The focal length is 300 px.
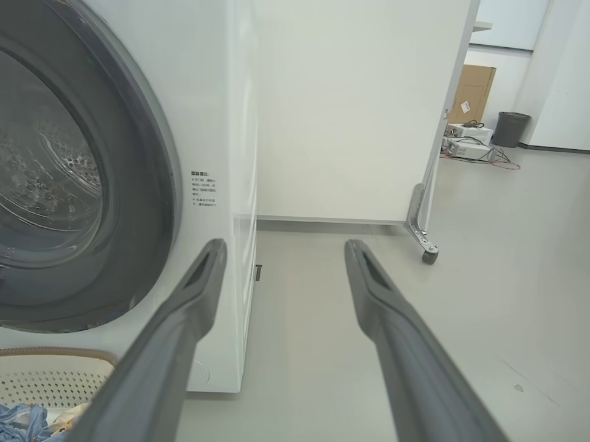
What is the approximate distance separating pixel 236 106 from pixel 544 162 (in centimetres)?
279.3

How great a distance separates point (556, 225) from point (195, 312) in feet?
5.623

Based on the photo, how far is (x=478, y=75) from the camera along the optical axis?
8.907 ft

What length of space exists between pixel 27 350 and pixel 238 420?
1.215 ft

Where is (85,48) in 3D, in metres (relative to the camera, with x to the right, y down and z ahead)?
(-0.177, -0.146, 0.252)

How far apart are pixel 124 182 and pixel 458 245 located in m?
1.138

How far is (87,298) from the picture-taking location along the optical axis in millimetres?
370

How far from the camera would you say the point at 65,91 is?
10.98 inches

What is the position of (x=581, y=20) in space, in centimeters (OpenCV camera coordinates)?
(211.3, -148.0, 237.6)

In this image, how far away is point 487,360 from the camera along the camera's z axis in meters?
0.674

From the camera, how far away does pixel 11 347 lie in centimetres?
45.0

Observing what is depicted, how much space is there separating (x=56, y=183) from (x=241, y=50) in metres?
0.292

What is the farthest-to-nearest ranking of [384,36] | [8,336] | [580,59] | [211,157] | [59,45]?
[580,59] → [384,36] → [8,336] → [211,157] → [59,45]

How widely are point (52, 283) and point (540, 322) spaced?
1.056 m

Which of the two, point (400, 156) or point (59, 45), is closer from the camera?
point (59, 45)

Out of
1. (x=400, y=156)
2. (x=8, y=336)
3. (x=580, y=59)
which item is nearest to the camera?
(x=8, y=336)

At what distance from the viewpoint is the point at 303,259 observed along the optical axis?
99.1cm

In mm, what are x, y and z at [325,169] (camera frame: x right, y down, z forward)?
(98, -174, 1049)

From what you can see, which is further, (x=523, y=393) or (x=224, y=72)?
(x=523, y=393)

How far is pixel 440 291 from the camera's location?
2.910 feet

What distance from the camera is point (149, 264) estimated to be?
0.347 m

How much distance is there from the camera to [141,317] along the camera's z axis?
1.422 ft

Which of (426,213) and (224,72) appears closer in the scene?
(224,72)
